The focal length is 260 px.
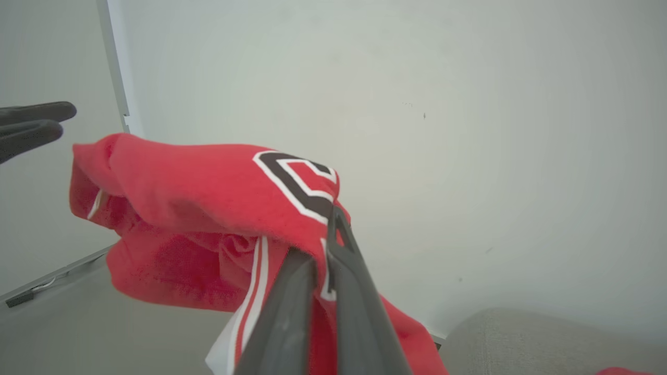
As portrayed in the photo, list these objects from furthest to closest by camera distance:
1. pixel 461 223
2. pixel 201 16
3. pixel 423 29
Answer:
pixel 201 16
pixel 461 223
pixel 423 29

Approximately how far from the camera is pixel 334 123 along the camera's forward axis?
55.5 centimetres

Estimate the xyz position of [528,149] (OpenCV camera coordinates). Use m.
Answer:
(0.320, -0.095, 0.409)

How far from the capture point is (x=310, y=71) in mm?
537

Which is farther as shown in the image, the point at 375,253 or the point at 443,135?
the point at 375,253

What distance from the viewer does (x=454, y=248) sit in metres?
0.526

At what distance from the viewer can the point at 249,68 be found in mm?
606

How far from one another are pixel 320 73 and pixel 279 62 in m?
0.110

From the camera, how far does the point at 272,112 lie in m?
0.622

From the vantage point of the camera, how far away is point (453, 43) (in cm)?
40.5

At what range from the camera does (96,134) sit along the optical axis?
2.046 ft

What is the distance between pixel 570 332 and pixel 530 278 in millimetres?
145

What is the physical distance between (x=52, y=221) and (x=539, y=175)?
1.033 metres

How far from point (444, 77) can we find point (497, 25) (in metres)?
0.099

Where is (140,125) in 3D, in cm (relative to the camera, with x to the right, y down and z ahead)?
(-60.0, -25.3, 76.6)

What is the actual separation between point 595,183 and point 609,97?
0.421ft

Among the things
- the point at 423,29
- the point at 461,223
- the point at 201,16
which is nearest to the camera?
the point at 423,29

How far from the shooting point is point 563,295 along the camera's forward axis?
0.456 m

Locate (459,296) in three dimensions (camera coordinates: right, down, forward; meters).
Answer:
(0.280, 0.199, 0.557)

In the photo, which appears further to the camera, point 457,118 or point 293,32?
point 293,32

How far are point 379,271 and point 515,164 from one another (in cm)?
36.9

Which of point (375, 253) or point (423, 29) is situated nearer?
point (423, 29)

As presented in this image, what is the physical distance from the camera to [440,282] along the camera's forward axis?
22.36 inches
